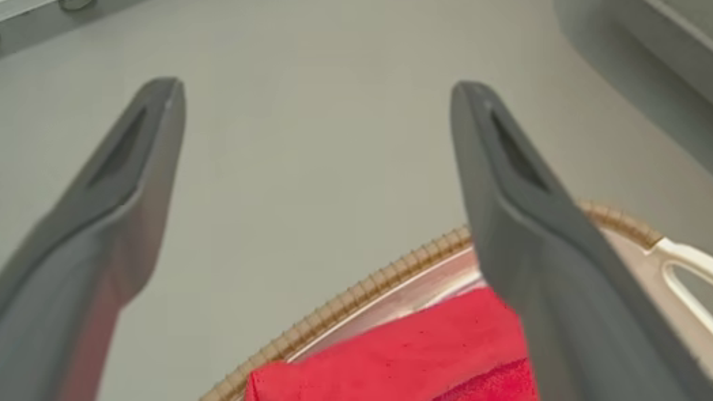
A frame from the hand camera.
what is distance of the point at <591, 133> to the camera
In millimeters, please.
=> The point at <591, 133> sits about 575 millimeters away.
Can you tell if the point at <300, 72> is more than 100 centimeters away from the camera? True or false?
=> false
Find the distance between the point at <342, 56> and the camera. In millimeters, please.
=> 615 millimeters, roughly.
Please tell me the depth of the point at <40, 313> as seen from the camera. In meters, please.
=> It's 0.067 meters away.
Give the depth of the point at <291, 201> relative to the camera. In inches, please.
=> Estimated at 21.4 inches.
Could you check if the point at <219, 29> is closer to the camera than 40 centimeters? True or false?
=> false
